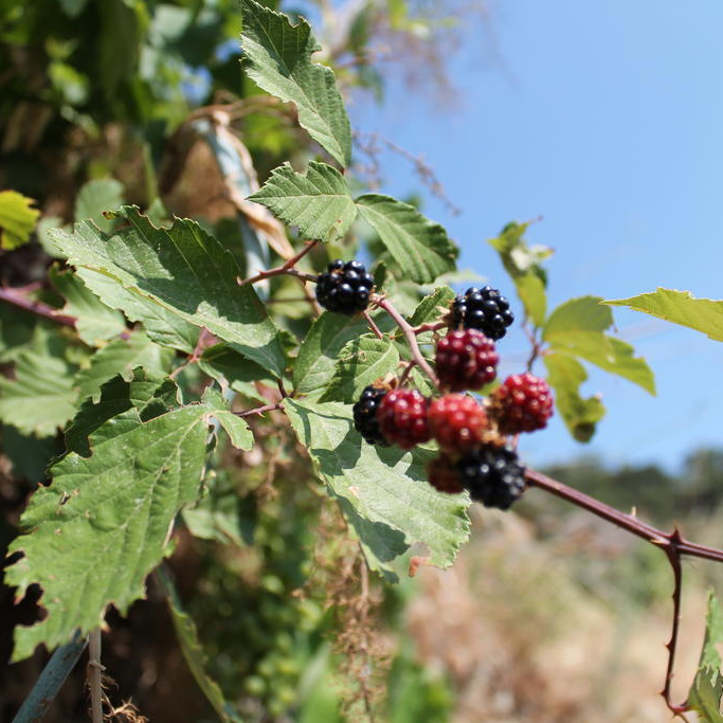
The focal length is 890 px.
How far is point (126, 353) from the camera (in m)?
0.261
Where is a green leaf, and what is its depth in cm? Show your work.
Location: (105, 520)
Endpoints: (12, 658), (192, 404)
Span in pixels = sqrt((192 - 12)^2 + (658 - 404)^2) = 311 px
True span: about 6.4 cm
Distance from the camera = focal length * true span / span in pixels = 890 * 6.4 / 311 = 18.3 cm
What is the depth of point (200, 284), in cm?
21.9
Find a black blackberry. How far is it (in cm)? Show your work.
Location: (492, 475)
Endpoints: (462, 455), (522, 495)
Span in pixels = sqrt((522 - 462)^2 + (495 - 455)^2) = 72 px
True span: about 1.4 cm
Distance from the camera = focal length * true span / span in pixels = 890 * 1.4 / 72 = 17.3 cm
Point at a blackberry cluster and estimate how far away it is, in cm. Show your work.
Location: (452, 409)
Endpoints: (340, 261), (524, 489)
Span in pixels = sqrt((524 - 340)^2 + (489 - 261)^2) = 293 px
True span: about 5.8 cm
Distance from the camera = focal length * true span / span in pixels = 890 * 5.8 / 293 = 17.6 cm
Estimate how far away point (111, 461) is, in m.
0.191
